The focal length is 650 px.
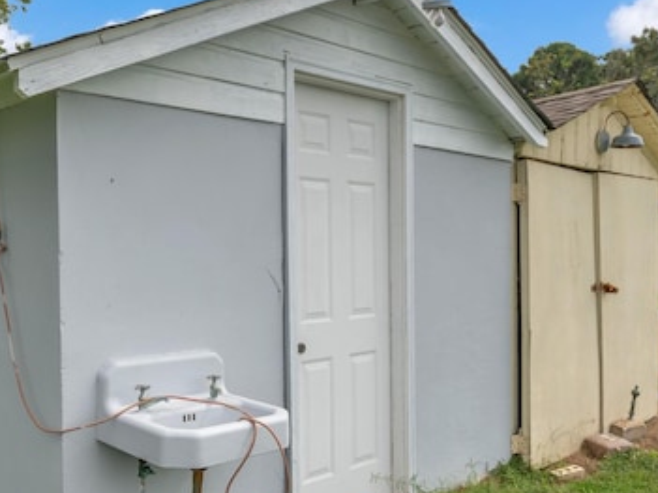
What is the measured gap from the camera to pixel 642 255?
6303mm

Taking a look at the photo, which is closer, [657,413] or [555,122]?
[555,122]

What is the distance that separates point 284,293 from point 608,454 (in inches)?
134

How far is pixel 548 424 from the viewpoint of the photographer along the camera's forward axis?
5085 millimetres

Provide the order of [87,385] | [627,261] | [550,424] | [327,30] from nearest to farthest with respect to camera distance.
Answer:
1. [87,385]
2. [327,30]
3. [550,424]
4. [627,261]

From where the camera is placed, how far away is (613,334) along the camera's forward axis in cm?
586

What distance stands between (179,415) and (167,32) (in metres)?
1.60

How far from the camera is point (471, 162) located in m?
4.58

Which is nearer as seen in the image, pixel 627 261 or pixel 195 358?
pixel 195 358

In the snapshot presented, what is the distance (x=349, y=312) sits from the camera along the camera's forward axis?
3.83 m

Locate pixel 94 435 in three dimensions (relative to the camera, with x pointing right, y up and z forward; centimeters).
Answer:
(-95, -77, 252)

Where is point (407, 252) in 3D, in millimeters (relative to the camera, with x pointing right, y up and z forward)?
(465, -36, 4043)

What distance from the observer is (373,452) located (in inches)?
157

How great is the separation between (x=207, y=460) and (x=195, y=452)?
2.2 inches

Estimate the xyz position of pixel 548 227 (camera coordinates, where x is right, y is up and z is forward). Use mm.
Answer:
(1624, 138, 5103)

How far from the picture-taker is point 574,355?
5.38 metres

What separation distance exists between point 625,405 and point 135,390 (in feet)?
16.1

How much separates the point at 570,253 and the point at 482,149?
132 centimetres

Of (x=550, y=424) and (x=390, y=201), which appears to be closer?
(x=390, y=201)

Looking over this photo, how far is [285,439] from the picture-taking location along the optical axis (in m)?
2.58

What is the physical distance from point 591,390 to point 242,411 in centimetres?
387

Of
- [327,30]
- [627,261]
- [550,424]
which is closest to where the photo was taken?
[327,30]

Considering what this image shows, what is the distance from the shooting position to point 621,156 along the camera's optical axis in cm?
600
